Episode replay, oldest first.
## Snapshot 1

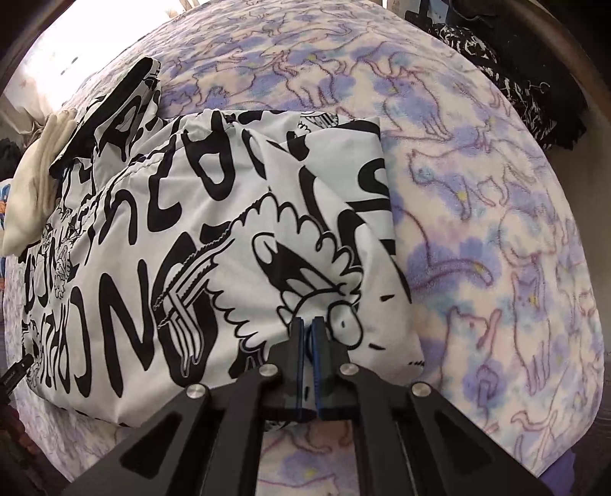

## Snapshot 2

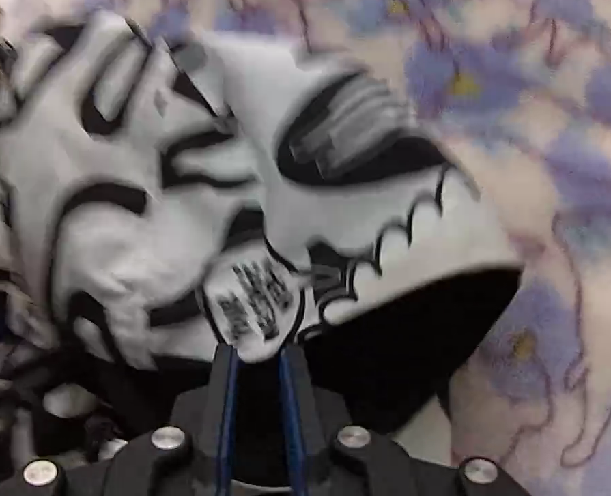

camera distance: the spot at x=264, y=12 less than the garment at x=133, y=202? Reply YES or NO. NO
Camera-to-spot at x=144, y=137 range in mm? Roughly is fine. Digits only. 147
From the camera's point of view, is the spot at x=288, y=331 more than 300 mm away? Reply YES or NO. NO
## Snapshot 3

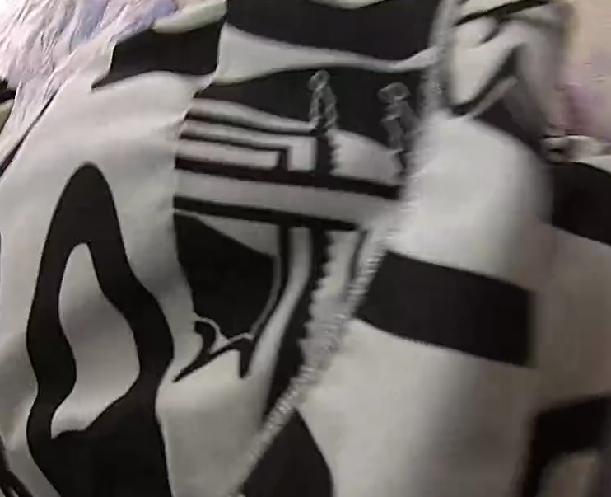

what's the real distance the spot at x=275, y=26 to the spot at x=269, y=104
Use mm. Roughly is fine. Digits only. 19
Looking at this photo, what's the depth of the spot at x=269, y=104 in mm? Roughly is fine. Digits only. 87
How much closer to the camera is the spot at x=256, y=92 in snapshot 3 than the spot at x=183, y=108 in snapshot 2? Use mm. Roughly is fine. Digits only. 58
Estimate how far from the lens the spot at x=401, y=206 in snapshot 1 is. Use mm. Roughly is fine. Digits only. 162
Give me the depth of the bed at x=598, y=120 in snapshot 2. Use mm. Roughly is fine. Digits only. 147
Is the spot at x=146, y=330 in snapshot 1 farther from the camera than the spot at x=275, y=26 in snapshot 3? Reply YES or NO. YES
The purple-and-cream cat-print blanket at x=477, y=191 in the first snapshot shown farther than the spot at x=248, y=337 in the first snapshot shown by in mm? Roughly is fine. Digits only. 25
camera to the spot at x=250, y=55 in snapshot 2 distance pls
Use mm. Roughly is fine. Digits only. 148
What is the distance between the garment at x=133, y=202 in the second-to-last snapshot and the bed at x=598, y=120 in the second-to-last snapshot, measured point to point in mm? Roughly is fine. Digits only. 198
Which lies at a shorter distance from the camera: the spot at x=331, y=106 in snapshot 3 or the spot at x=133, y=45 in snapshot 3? spot at x=331, y=106 in snapshot 3
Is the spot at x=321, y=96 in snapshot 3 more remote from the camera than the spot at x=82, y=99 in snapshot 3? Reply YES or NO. NO
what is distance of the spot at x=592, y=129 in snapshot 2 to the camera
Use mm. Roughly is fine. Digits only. 146
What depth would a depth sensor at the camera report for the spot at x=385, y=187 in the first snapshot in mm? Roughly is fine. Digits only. 146
